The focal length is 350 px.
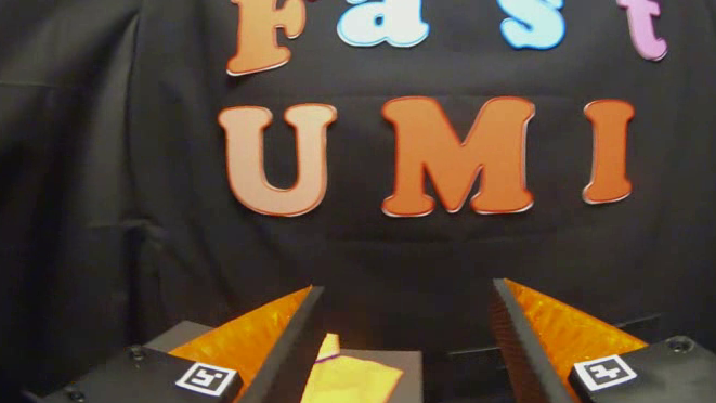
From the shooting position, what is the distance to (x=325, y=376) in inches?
18.37

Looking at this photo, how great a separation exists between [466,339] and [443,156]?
1.967ft

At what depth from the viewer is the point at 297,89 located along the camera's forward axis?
0.820 meters

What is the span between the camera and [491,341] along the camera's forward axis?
0.886 metres

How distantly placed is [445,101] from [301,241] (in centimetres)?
53.7

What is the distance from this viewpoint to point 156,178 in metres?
0.859

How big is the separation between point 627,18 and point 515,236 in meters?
0.860

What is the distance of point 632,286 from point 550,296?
1.030ft

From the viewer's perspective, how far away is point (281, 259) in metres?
0.904

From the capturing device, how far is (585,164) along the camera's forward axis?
2.535 feet

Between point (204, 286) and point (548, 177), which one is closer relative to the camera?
point (548, 177)

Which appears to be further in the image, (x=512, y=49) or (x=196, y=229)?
(x=196, y=229)

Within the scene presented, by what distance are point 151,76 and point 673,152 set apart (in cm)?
159.3

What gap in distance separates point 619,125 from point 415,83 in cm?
59.4

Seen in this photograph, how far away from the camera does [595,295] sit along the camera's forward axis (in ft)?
2.753

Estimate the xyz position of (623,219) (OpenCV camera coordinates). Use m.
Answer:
(0.743, 0.102, 0.789)

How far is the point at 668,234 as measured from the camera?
2.554ft

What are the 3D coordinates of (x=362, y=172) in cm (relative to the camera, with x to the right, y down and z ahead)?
(1.0, -7.8, 83.0)

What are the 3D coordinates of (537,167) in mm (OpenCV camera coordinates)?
(445, -84, 785)

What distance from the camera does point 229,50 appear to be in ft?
2.688

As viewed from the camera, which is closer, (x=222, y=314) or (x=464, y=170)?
(x=464, y=170)
